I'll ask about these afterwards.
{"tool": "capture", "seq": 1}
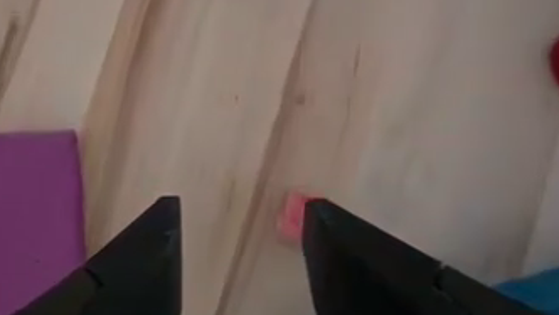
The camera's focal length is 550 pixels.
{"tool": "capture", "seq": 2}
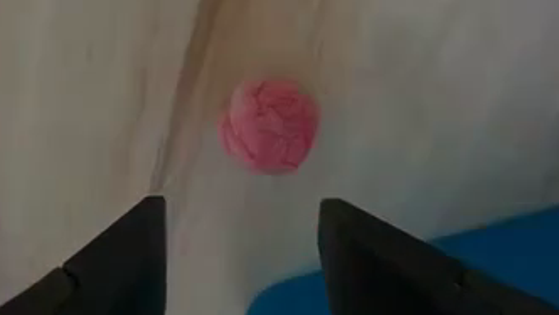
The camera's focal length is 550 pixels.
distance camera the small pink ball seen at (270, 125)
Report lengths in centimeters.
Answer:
16.0 cm
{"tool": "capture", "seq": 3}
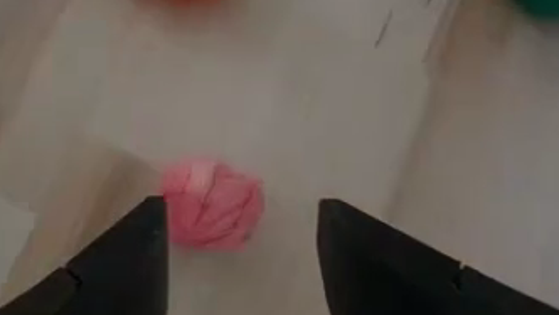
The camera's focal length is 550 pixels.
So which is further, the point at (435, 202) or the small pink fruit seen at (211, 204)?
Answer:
The point at (435, 202)
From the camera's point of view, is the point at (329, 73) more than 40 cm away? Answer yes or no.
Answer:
No
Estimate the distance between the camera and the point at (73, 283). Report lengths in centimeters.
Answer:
6.7 cm
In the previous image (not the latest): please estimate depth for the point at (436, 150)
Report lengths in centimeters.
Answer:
17.7 cm
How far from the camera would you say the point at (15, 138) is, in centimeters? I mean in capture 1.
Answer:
25.5 cm
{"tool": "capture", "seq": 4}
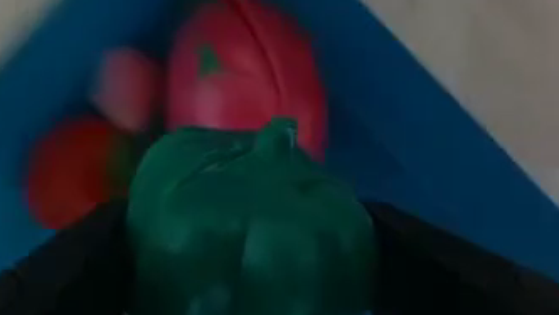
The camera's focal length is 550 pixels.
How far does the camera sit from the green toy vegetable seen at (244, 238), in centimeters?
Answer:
8.7 cm
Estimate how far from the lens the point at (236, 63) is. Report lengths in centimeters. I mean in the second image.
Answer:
15.9 cm
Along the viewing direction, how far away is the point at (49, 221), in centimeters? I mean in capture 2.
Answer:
17.1 cm
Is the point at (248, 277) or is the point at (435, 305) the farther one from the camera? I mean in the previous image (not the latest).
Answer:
The point at (248, 277)
